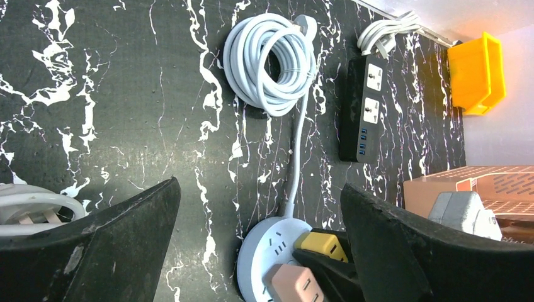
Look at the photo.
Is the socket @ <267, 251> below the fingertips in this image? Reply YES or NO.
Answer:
YES.
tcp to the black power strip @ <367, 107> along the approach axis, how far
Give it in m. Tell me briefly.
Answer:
Roughly 0.223 m.
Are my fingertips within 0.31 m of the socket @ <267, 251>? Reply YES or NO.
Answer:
YES
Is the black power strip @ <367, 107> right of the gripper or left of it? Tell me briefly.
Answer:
Right.
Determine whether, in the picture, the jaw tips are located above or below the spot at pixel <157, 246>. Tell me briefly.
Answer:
The jaw tips appear above the spot at pixel <157, 246> in the picture.
